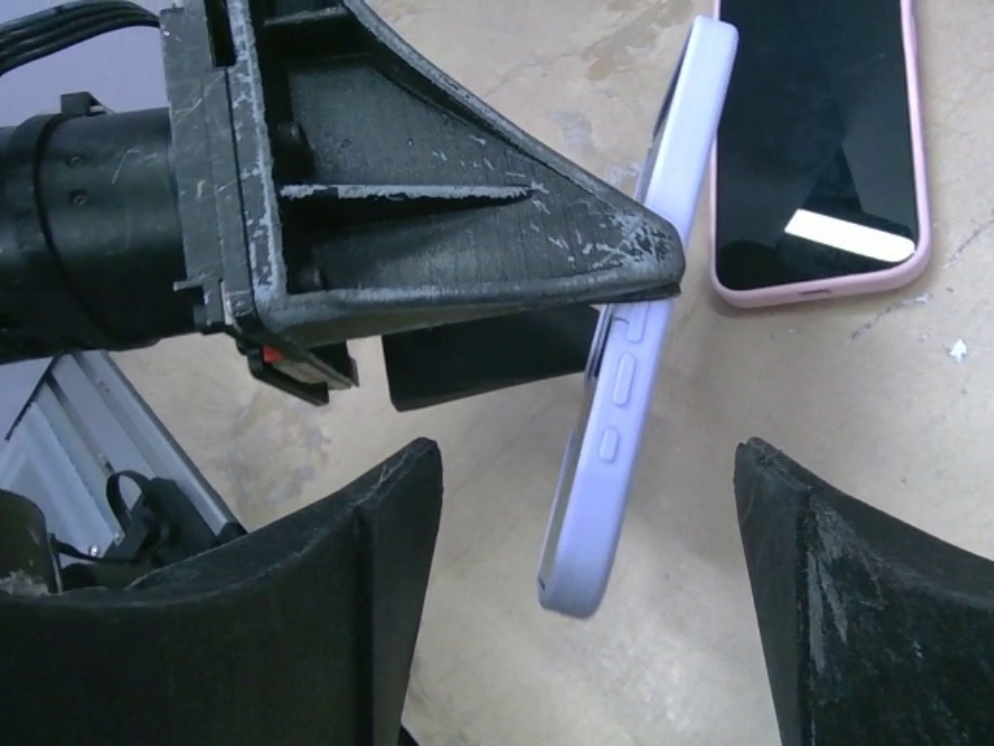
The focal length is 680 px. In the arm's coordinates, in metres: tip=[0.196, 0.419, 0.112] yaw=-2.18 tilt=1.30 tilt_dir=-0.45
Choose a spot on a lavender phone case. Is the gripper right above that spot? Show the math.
Lavender phone case: at (631, 373)
Spot straight below the gripper: (587, 453)
Error right in the picture ≈ 0.014 m
Error up in the picture ≈ 0.013 m
Picture right, in the arm's axes = (cos(yaw), sin(yaw)) = (cos(-2.18), sin(-2.18)) = (-0.572, -0.820)
Picture up, in the arm's axes = (-sin(yaw), cos(yaw)) = (0.820, -0.572)
Move = error right × picture right + error up × picture up = 0.014 × (-0.572, -0.820) + 0.013 × (0.820, -0.572) = (0.003, -0.019) m
Goal = tip + move = (0.196, 0.419) + (0.003, -0.019) = (0.199, 0.400) m
Length of the move = √(0.003² + (-0.019)²) = 0.019 m
Lined up (within 0.02 m)? 0.019 < 0.02, so yes
